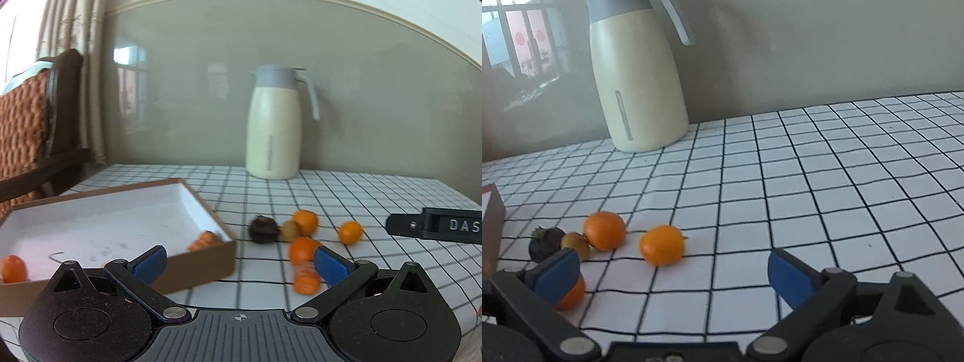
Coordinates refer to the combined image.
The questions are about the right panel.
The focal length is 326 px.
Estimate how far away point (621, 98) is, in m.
0.47
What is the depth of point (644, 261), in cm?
27.3
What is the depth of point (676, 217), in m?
0.33
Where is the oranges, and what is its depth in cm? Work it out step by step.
Pixel: (661, 245)
Opposite edges: (638, 249), (685, 242)
Size in pixels = sqrt((685 - 638)^2 + (249 - 242)^2) = 48 px
Physical size ≈ 3.8 cm
Depth = focal length * physical size / size in pixels = 326 * 3.8 / 48 = 25.8 cm
